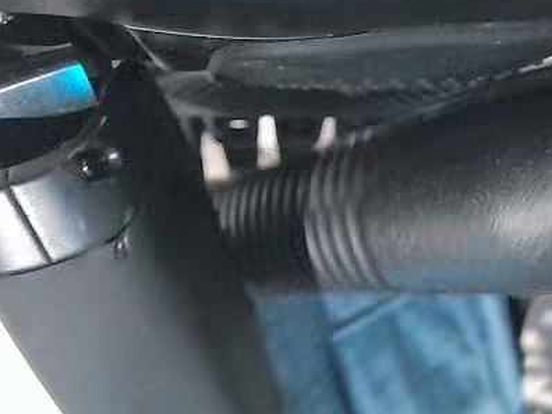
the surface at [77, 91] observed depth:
0.060 m
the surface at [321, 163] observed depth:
0.077 m
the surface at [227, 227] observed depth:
0.080 m
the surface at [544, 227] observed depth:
0.059 m
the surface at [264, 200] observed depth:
0.080 m
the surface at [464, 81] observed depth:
0.072 m
